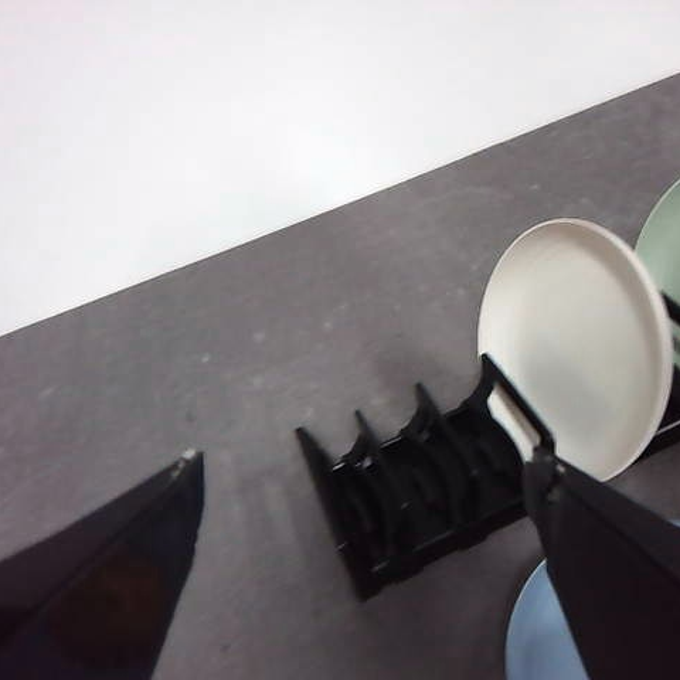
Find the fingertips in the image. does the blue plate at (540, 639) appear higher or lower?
lower

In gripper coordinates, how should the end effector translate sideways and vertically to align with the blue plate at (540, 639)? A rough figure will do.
12 centimeters right / 27 centimeters down

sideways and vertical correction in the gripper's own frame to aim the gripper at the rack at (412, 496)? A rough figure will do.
4 centimeters right / 23 centimeters down

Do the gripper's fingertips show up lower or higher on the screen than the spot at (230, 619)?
higher

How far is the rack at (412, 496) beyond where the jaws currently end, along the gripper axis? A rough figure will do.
34 centimeters

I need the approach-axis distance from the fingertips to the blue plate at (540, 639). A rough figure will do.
23 centimeters

